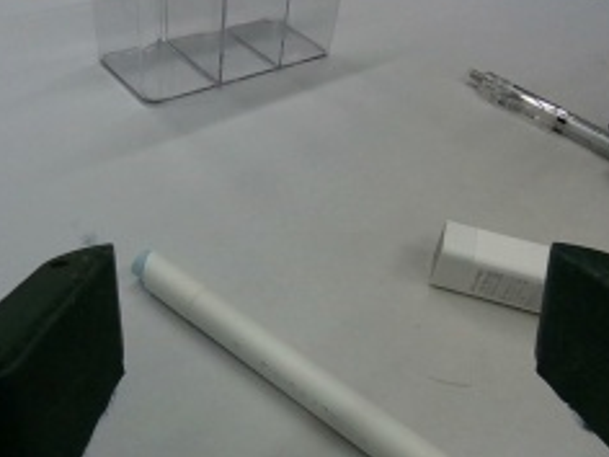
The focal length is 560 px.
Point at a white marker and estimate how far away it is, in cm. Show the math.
Pixel: (326, 401)
Opposite edges: (326, 424), (350, 391)
Apparent size = √((350 − 326)² + (424 − 391)²) = 41 px
True size ≈ 1.2 cm
Depth = focal length × true size ÷ apparent size = 560 × 1.2 ÷ 41 = 16.4 cm
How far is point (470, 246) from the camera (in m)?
0.20
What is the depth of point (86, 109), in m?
0.27
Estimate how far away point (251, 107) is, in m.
0.29
